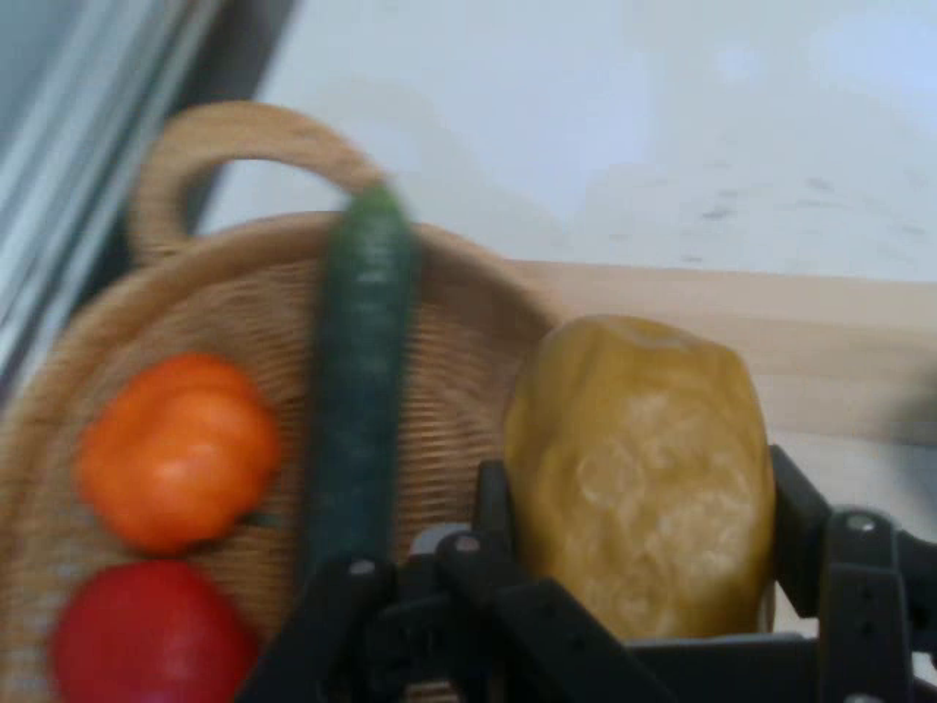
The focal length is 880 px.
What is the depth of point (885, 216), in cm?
38.4
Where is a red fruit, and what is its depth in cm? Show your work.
Position in the image: (147, 637)
Endpoints: (53, 631), (251, 631)
Size in the image = 251 − 53 = 198 px
Actual size ≈ 7.0 cm
Depth = focal length × actual size / size in the image = 880 × 7.0 / 198 = 31.1 cm
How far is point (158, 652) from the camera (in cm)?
31.2
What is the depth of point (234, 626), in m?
0.33
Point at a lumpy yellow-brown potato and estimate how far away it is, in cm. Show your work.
Position in the image: (640, 469)
Endpoints: (511, 483), (771, 470)
Size in the image = √((771 − 511)² + (483 − 470)²) = 260 px
Actual size ≈ 4.7 cm
Depth = focal length × actual size / size in the image = 880 × 4.7 / 260 = 15.9 cm
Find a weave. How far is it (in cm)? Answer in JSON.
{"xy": [88, 366], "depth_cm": 36.9}
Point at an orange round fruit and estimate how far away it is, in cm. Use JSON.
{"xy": [179, 447], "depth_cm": 33.3}
